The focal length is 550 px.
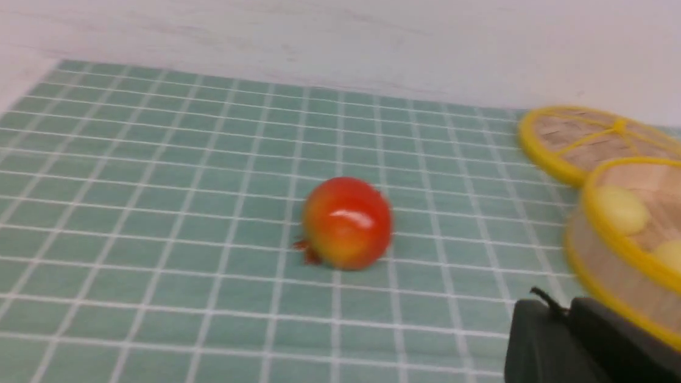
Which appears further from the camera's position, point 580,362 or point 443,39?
point 443,39

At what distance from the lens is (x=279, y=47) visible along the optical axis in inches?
30.14

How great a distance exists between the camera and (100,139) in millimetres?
616

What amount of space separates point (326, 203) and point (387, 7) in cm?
38.7

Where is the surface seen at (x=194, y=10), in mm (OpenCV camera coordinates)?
(-194, -241, 741)

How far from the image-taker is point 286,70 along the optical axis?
2.580 ft

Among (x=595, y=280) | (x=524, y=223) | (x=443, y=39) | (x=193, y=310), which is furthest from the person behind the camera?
(x=443, y=39)

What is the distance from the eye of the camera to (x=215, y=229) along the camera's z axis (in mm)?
505

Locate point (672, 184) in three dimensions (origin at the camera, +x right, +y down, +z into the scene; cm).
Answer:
(34.5, -0.8, 57.3)

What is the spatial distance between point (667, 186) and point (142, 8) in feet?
2.20

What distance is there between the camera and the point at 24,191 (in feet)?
1.72

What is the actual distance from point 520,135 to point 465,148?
7.8cm

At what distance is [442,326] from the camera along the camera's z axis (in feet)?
1.42

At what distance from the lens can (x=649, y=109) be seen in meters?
0.80

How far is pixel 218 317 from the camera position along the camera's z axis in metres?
0.42

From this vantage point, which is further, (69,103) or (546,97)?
(546,97)

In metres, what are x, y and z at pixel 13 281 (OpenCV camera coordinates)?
(-0.252, 0.069, 0.426)

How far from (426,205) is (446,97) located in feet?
0.92

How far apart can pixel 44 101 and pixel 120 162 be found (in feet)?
0.58

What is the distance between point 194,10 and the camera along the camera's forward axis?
740mm

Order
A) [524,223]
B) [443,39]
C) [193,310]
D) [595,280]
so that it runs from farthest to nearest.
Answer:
1. [443,39]
2. [524,223]
3. [595,280]
4. [193,310]

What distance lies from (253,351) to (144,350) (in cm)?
7.5

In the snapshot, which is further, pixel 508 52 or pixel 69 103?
pixel 508 52
